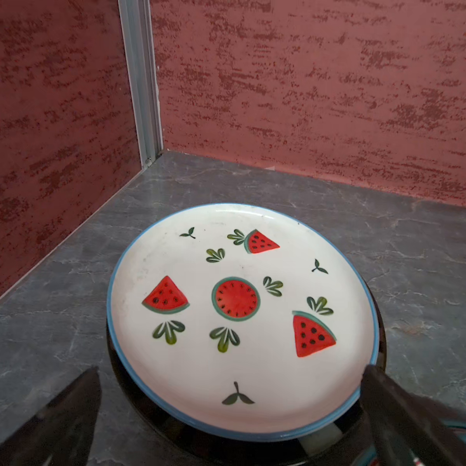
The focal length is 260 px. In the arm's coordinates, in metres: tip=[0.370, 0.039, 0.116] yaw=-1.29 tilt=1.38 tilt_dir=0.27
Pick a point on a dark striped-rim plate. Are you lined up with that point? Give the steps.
Dark striped-rim plate: at (207, 449)
Going straight down, the gripper lands at: (218, 455)
Offset right in the picture ≈ -0.006 m
Offset up in the picture ≈ 0.002 m
Picture right, in the arm's axes = (cos(yaw), sin(yaw)) = (cos(-1.29), sin(-1.29)) = (0.277, -0.961)
Picture up, in the arm's axes = (-sin(yaw), cos(yaw)) = (0.961, 0.277)
Move = offset right × picture right + offset up × picture up = -0.006 × (0.277, -0.961) + 0.002 × (0.961, 0.277) = (0.000, 0.006) m
Goal = tip + move = (0.370, 0.039) + (0.000, 0.006) = (0.370, 0.045) m
Distance to move = √(0.000² + 0.006²) = 0.006 m
Lined up (within 0.02 m)? 0.006 < 0.02, so yes
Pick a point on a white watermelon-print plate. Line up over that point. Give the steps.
White watermelon-print plate: at (239, 258)
Going straight down, the gripper lands at: (218, 455)
Offset right in the picture ≈ 0.017 m
Offset up in the picture ≈ 0.140 m
Picture right, in the arm's axes = (cos(yaw), sin(yaw)) = (cos(-1.29), sin(-1.29)) = (0.277, -0.961)
Picture up, in the arm's axes = (-sin(yaw), cos(yaw)) = (0.961, 0.277)
Move = offset right × picture right + offset up × picture up = 0.017 × (0.277, -0.961) + 0.140 × (0.961, 0.277) = (0.139, 0.022) m
Goal = tip + move = (0.370, 0.039) + (0.139, 0.022) = (0.509, 0.061) m
Distance to move = √(0.139² + 0.022²) = 0.141 m
Lined up before moving (within 0.02 m)? 0.141 ≥ 0.02, so no
